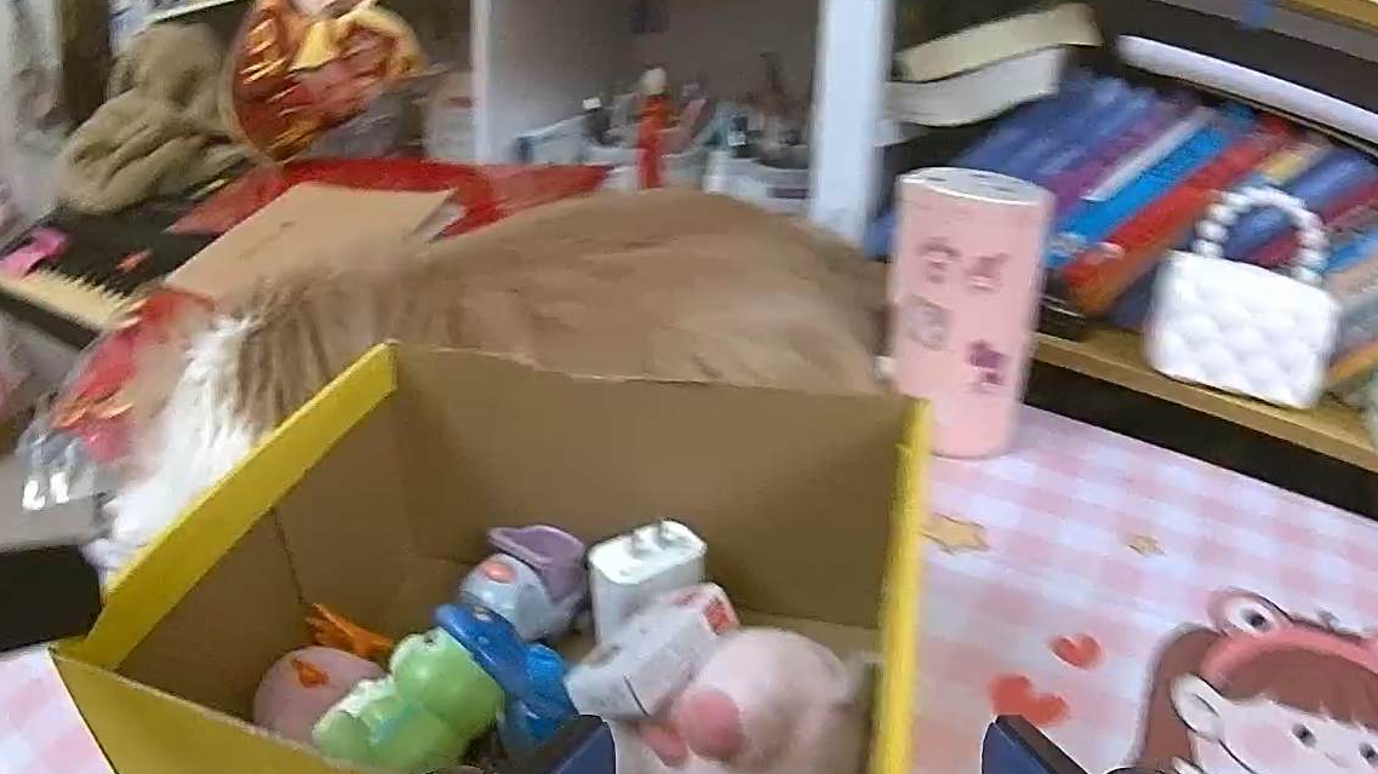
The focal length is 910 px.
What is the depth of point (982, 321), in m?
0.497
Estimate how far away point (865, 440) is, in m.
0.355
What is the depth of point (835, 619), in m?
0.406
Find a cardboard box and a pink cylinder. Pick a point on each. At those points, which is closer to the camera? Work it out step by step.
Cardboard box: pixel (364, 506), depth ~ 36.2 cm
Pink cylinder: pixel (970, 234), depth ~ 47.3 cm
Comparison: 36.2 < 47.3
Closer: cardboard box
